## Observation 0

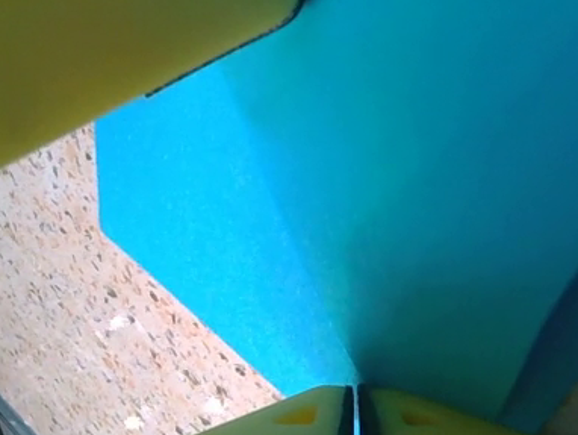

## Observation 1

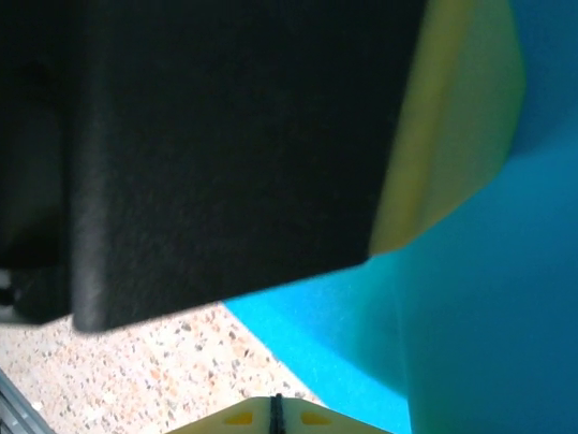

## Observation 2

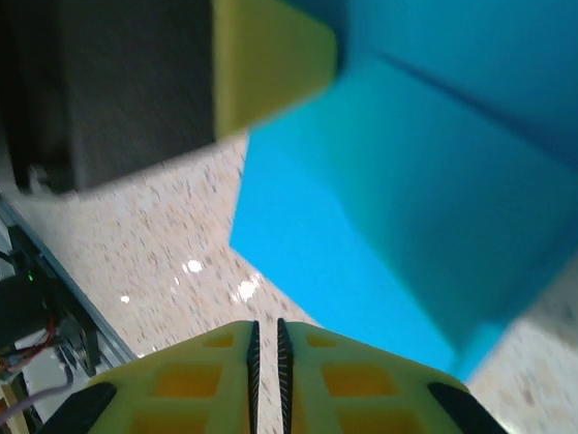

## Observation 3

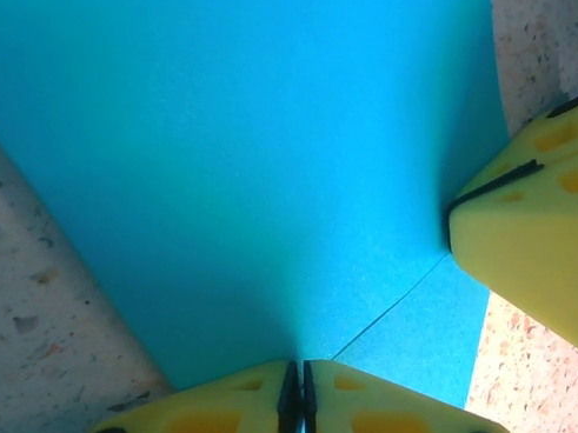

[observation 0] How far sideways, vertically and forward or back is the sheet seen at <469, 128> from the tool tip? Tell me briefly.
Head 1.1 cm to the right, 5.1 cm up and 0.8 cm back.
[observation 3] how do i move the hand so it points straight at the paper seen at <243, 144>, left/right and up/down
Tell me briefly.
Go 0.9 cm to the left and 4.8 cm up.
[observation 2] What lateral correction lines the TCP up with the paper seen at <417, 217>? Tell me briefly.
3.8 cm to the right or so.
